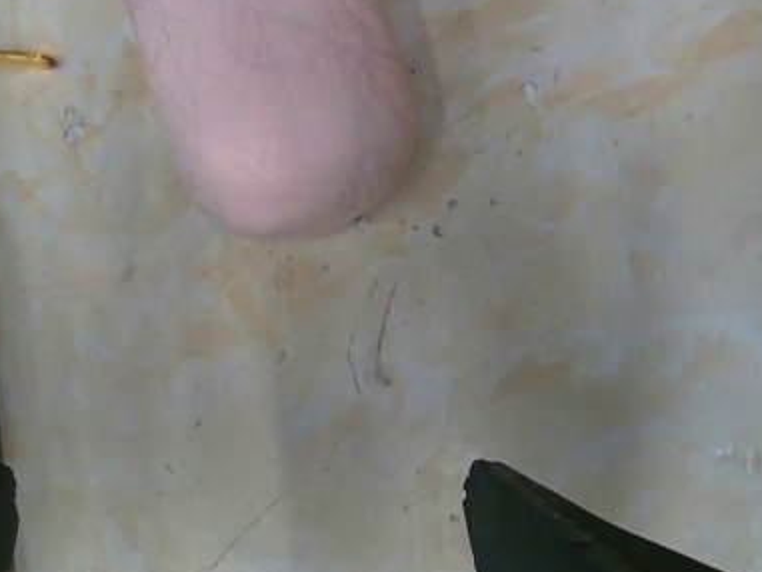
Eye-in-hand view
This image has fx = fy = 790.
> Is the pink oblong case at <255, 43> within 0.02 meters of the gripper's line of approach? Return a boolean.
false
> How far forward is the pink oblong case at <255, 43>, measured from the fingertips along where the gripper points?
Roughly 9.4 centimeters.
